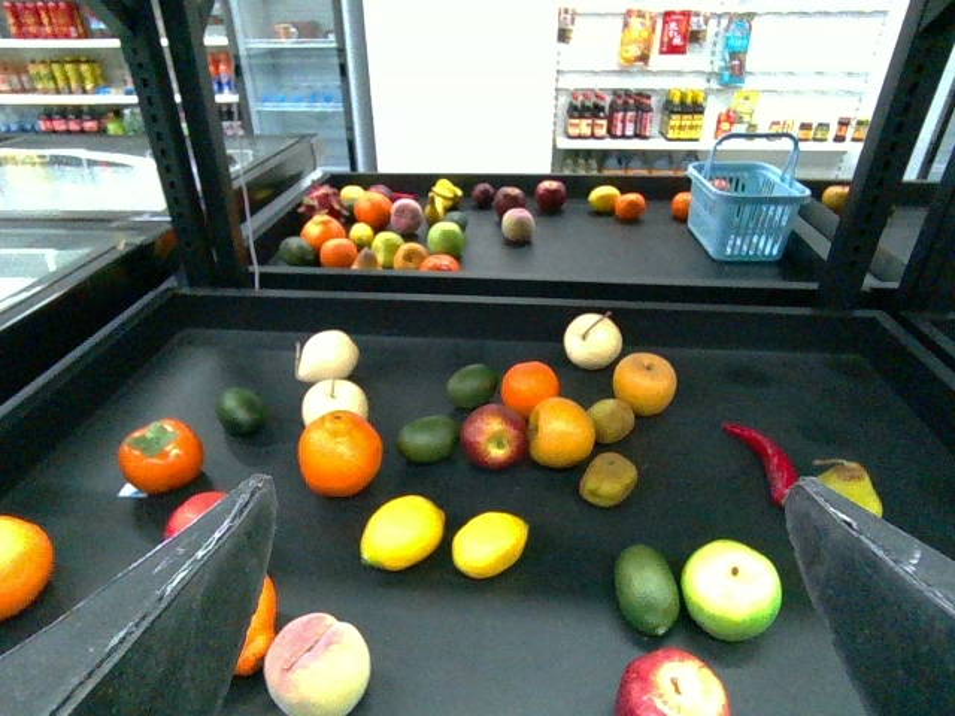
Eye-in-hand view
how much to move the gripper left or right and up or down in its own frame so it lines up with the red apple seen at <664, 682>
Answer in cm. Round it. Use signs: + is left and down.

(-13, 36)

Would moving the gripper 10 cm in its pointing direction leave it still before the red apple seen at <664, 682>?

Yes.

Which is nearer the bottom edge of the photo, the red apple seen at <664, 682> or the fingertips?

The red apple seen at <664, 682>.

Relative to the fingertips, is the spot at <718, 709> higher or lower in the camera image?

Lower.

